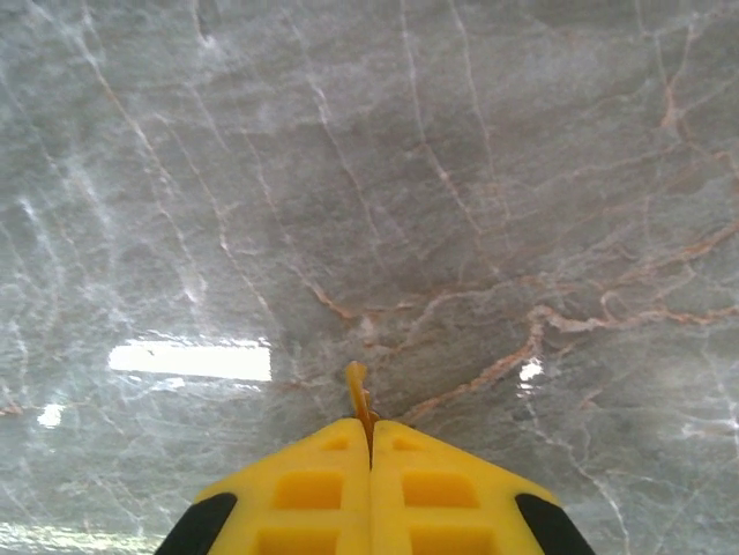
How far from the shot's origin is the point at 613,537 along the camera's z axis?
9.8 centimetres

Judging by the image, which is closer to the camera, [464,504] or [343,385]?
[464,504]

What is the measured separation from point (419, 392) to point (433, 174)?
0.144 ft

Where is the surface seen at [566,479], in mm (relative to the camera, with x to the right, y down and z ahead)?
(41, 44, 96)

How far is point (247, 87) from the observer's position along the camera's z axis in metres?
0.081

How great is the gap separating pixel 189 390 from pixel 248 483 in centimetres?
3.6

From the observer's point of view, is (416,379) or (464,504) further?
(416,379)

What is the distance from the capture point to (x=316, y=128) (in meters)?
0.082

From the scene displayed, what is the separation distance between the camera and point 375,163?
0.272ft

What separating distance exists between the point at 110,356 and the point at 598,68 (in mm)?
110

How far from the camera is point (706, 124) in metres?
0.079

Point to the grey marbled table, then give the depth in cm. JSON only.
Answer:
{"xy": [346, 174], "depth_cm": 8.4}

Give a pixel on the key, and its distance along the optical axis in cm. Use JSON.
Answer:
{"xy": [357, 390], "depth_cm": 9.3}

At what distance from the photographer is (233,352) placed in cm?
9.3

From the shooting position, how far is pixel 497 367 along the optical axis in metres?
0.091

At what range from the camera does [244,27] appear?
7.9cm

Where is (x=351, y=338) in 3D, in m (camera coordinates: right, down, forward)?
(-0.005, 0.013, 0.091)
